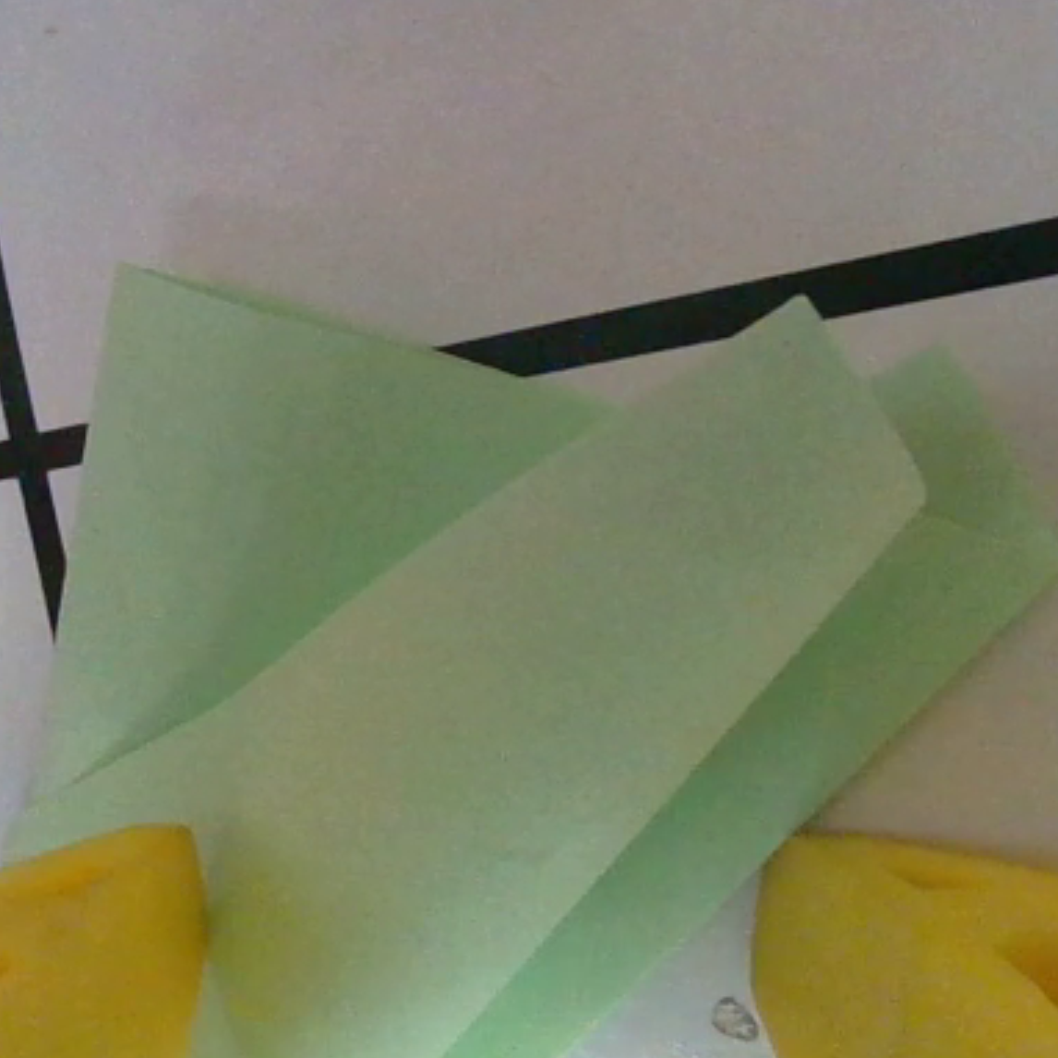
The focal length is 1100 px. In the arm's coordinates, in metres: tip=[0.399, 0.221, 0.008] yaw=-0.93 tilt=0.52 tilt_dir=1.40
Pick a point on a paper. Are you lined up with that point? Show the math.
Paper: pixel (497, 713)
Where the gripper would land: (491, 878)
Error right in the picture ≈ 0.002 m
Error up in the picture ≈ 0.016 m
Picture right, in the arm's axes = (cos(yaw), sin(yaw)) = (cos(-0.93), sin(-0.93)) = (0.598, -0.802)
Picture up, in the arm's axes = (-sin(yaw), cos(yaw)) = (0.802, 0.598)
Move = error right × picture right + error up × picture up = 0.002 × (0.598, -0.802) + 0.016 × (0.802, 0.598) = (0.014, 0.008) m
New position = tip + move = (0.399, 0.221) + (0.014, 0.008) = (0.413, 0.229) m
Length of the move = √(0.014² + 0.008²) = 0.016 m
Lined up (within 0.02 m)? 0.016 < 0.02, so yes
